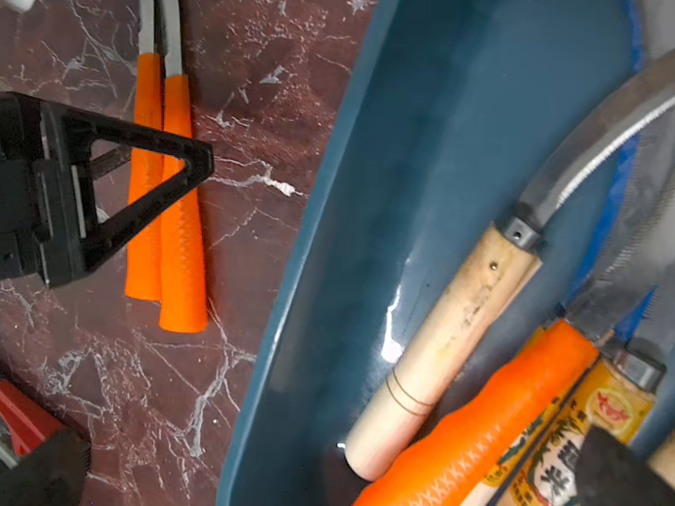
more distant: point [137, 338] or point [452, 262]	Point [137, 338].
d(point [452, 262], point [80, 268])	15.6 centimetres.
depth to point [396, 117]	18.3 centimetres.
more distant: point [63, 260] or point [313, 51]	Point [313, 51].
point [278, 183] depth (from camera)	27.3 centimetres.
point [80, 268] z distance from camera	19.7 centimetres.
